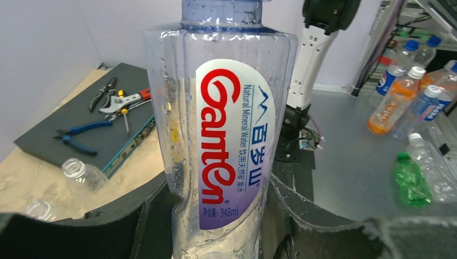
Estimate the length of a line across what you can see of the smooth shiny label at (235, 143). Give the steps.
True size ≈ 2.7 cm
Edges: (197, 144), (273, 143)
Apparent size = √((273 − 197)² + (144 − 143)²) = 76 px
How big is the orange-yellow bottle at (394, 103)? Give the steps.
True size ≈ 21.9 cm
Edges: (373, 132), (421, 67)
Apparent size = √((421 − 373)² + (132 − 67)²) = 81 px
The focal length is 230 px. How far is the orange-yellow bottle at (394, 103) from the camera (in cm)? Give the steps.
Distance from the camera = focal length × true size / apparent size = 230 × 21.9 / 81 = 62.2 cm
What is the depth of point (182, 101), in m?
0.074
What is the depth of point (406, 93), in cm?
60.8
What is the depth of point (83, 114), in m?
0.704
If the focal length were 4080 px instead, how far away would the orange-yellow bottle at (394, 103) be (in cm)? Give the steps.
Distance from the camera = focal length × true size / apparent size = 4080 × 21.9 / 81 = 1103.1 cm
